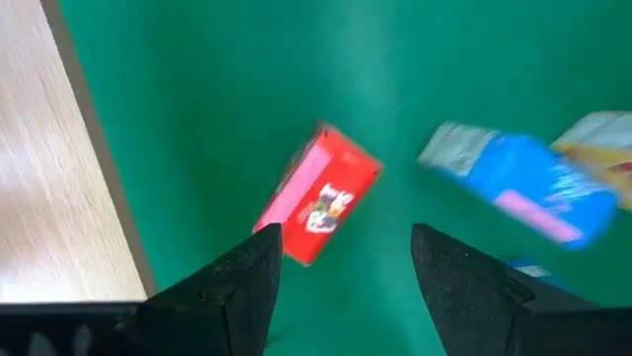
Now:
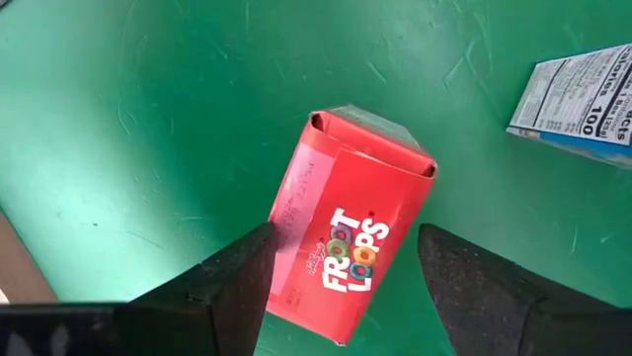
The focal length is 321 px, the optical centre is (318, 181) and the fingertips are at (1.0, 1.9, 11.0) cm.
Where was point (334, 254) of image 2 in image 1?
[318, 210]
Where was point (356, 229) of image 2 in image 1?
[334, 196]
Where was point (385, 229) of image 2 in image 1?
[351, 197]
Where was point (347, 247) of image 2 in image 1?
[326, 206]
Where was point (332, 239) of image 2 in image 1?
[319, 201]
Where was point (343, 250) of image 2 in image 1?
[323, 208]
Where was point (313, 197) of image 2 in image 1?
[313, 175]
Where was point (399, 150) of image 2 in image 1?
[365, 156]
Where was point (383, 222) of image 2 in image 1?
[350, 194]
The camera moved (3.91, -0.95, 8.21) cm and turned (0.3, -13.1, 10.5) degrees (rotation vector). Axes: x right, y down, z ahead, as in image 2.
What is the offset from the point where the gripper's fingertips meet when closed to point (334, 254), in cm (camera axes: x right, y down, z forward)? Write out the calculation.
Same point in image 1: (318, 210)
Lens distortion: small
Without the rotation = (318, 210) rotated by (-0.3, 13.1, -10.5) degrees = (398, 205)
Parallax in x = 398 - 334 = 64 px
Pixels from centre = 398 - 318 = 80 px
Depth = (focal length * move right - pixels from centre * move ahead) / parallax = (321 * 3.91 - 80 * 8.21) / 64 = (1255.11 - 656.8) / 64 = 598.31 / 64 = 9.3 cm
Right of the camera = (x - centre x) * depth / focal length = (334 - 318) * 9.3 / 321 = 0.5 cm
Down from the camera = (y - centre y) * depth / focal length = (254 - 181) * 9.3 / 321 = 2.1 cm
Offset = (right, down, depth) - fingertips = (0.5, 2.1, 9.3) - (1.0, 1.9, 11.0) = (-0.5, 0.2, -1.7) cm
Between the fingers? yes
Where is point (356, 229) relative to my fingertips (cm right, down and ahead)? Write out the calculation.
Same point in image 1: (334, 196)
Lens distortion: small
Without the rotation = (334, 196) rotated by (-0.3, 13.1, -10.5) degrees = (412, 188)
Parallax in x = 412 - 356 = 56 px
Pixels from centre = 412 - 318 = 94 px
Depth = (focal length * move right - pixels from centre * move ahead) / parallax = (321 * 3.91 - 94 * 8.21) / 56 = (1255.11 - 771.74) / 56 = 483.37 / 56 = 8.6 cm
Right of the camera = (x - centre x) * depth / focal length = (356 - 318) * 8.6 / 321 = 1.0 cm
Down from the camera = (y - centre y) * depth / focal length = (229 - 181) * 8.6 / 321 = 1.3 cm
Offset = (right, down, depth) - fingertips = (1.0, 1.3, 8.6) - (1.0, 1.9, 11.0) = (0.0, -0.6, -2.4) cm
Between the fingers? maybe
